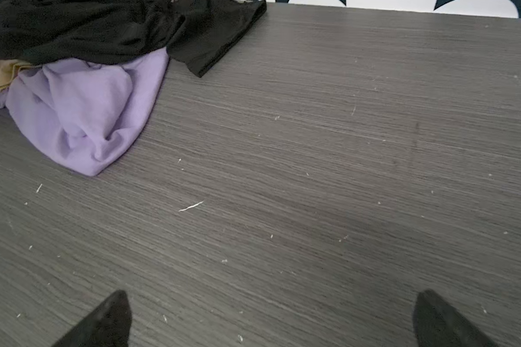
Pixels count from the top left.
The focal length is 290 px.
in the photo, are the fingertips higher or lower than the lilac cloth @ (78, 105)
lower
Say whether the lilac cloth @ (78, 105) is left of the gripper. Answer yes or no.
yes
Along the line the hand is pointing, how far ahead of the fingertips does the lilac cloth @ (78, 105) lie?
9.7 in
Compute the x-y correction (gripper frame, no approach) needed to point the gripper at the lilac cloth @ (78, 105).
8.5 in left, 1.1 in down
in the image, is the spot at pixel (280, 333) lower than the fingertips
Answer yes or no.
yes
